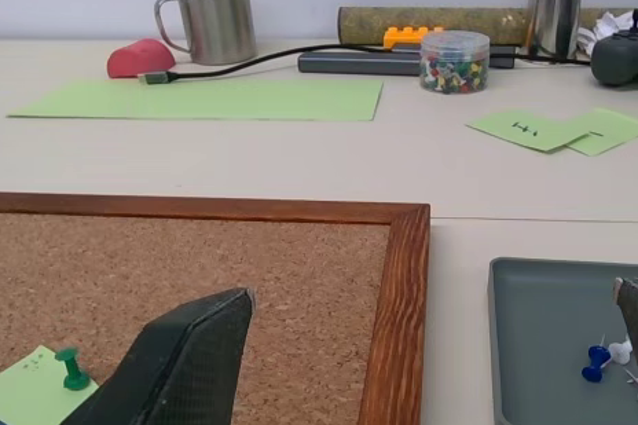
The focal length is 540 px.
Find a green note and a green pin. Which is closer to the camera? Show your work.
Green note: at (303, 99), depth ~ 45.5 cm
Green pin: at (77, 381), depth ~ 17.4 cm
Depths: 17.4 < 45.5
Answer: green pin
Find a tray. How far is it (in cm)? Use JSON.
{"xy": [553, 310], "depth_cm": 21.7}
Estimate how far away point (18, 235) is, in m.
0.255
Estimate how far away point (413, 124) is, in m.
0.407
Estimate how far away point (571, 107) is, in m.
0.432
